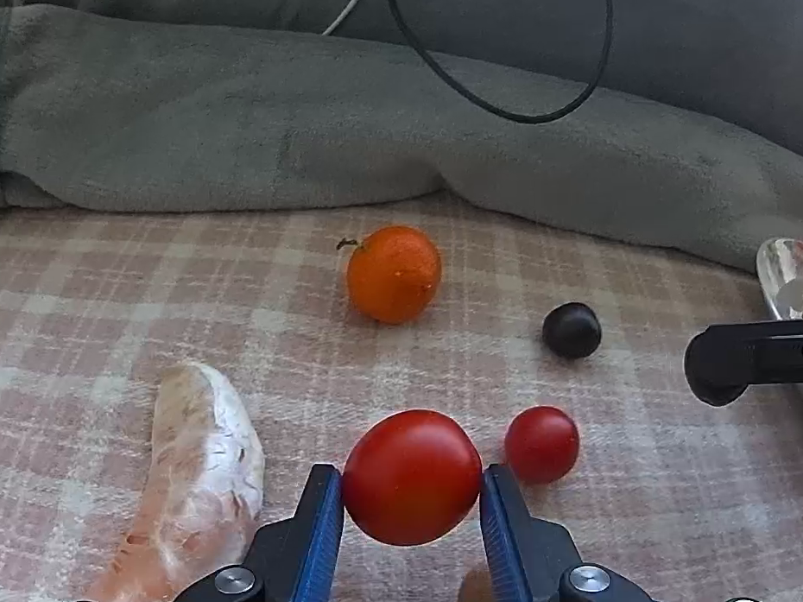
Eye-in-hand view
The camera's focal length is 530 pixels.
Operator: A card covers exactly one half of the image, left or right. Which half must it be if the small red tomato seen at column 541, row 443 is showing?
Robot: left
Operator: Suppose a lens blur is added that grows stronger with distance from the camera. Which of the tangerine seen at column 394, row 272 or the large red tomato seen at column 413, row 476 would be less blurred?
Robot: the large red tomato
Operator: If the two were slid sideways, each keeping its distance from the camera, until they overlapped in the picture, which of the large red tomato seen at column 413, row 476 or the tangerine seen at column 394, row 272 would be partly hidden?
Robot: the tangerine
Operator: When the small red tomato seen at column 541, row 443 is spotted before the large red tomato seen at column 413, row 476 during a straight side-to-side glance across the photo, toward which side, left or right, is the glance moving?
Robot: left
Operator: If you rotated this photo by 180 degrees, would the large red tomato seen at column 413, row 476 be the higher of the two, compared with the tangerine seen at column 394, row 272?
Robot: yes
